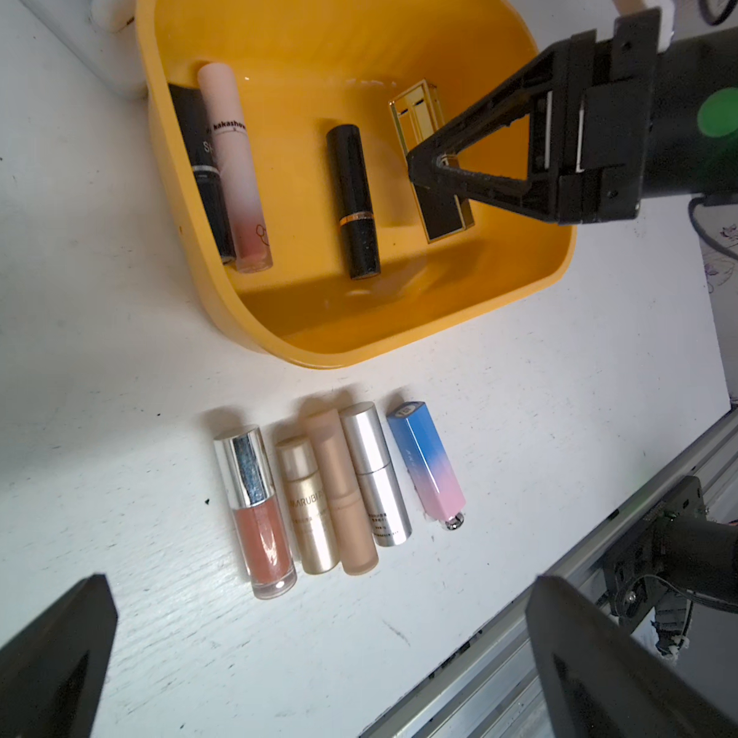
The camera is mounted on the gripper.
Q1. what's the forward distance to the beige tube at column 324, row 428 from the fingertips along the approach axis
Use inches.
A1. 4.7 in

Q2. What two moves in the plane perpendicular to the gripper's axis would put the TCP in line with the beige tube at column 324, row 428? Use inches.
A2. left by 0.2 in; down by 1.6 in

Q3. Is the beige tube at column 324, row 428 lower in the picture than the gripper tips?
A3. no

